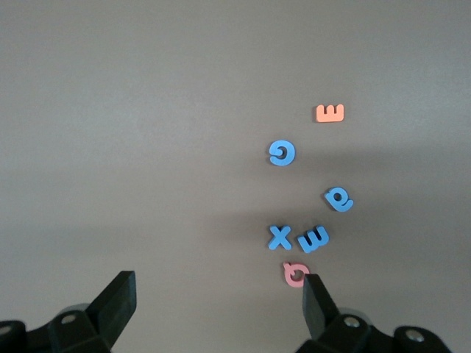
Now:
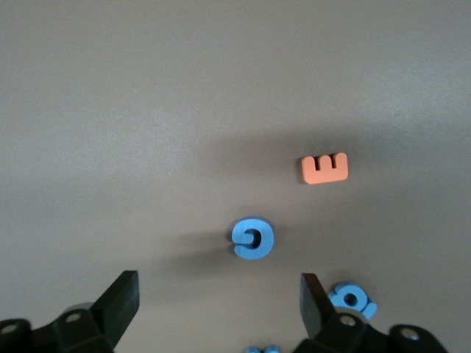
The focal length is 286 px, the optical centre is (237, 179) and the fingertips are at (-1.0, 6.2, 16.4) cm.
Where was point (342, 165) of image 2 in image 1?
[340, 112]
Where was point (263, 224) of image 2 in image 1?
[290, 144]
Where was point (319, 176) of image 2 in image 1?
[326, 118]
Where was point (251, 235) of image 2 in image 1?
[281, 150]
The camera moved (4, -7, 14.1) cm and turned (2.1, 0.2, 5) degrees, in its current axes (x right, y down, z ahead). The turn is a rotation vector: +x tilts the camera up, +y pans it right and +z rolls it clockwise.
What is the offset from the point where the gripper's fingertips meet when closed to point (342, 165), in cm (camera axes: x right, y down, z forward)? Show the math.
In image 1: (340, 112)
Lens distortion: small
Without the rotation = (340, 112) rotated by (-2.1, -0.2, -5) degrees = (332, 114)
Disparity in y = 114 - 165 = -51 px
Pixels from centre = 114 - 179 = -65 px
Depth = (focal length × move down - pixels from centre × move ahead) / disparity = (286 × (-7) - (-65) × 14.1) / (-51) = (-2002 - (-916.5)) / (-51) = -1085.5 / (-51) = 21.3 cm
Right of the camera = (x - centre x) × depth / focal length = (342 - 237) × 21.3 / 286 = 7.8 cm
Down from the camera = (y - centre y) × depth / focal length = (165 - 179) × 21.3 / 286 = -1.0 cm
From the fingertips = (right, down, depth) - fingertips = (7.8, -1.0, 21.3) - (-1.0, 6.2, 16.4) = (8.8, -7.2, 4.9) cm
Between the fingers? no
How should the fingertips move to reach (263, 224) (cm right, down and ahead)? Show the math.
In image 1: (290, 144)
Lens distortion: small
Without the rotation = (290, 144) rotated by (-2.1, -0.2, -5) degrees = (286, 150)
Disparity in y = 150 - 224 = -74 px
Pixels from centre = 150 - 179 = -29 px
Depth = (focal length × move down - pixels from centre × move ahead) / disparity = (286 × (-7) - (-29) × 14.1) / (-74) = (-2002 - (-408.9)) / (-74) = -1593.1 / (-74) = 21.5 cm
Right of the camera = (x - centre x) × depth / focal length = (263 - 237) × 21.5 / 286 = 2.0 cm
Down from the camera = (y - centre y) × depth / focal length = (224 - 179) × 21.5 / 286 = 3.4 cm
From the fingertips = (right, down, depth) - fingertips = (2.0, 3.4, 21.5) - (-1.0, 6.2, 16.4) = (3.0, -2.8, 5.1) cm
Between the fingers? no
